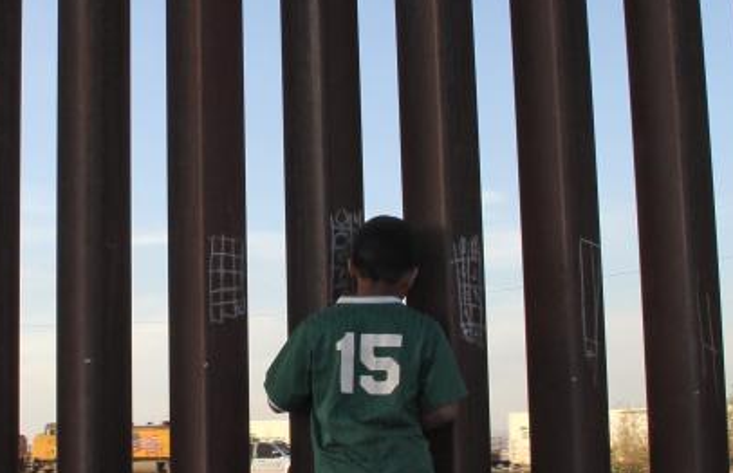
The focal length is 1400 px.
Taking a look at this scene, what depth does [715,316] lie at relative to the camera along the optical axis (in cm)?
388

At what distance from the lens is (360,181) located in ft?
12.5

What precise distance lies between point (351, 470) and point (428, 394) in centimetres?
27

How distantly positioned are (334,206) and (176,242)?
45 cm

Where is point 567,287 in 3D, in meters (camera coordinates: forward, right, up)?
(3.83, 0.54, -0.14)

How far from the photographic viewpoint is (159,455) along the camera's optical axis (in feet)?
128

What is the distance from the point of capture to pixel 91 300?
3718 millimetres

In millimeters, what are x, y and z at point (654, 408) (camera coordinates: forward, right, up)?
(3844, 767, -463)

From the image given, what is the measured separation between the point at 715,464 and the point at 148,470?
37123 millimetres

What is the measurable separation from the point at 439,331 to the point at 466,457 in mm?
361

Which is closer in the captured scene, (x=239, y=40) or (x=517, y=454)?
(x=239, y=40)

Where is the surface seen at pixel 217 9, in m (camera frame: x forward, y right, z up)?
(3.90, -0.42, 0.63)

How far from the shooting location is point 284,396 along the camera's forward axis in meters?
3.63

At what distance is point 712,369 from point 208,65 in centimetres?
159

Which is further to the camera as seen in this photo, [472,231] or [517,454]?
[517,454]

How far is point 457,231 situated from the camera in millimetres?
3796

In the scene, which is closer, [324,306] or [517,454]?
[324,306]

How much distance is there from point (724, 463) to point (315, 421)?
1073mm

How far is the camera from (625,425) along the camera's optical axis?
1631 inches

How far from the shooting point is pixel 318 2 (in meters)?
3.87

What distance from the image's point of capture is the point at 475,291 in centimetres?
381
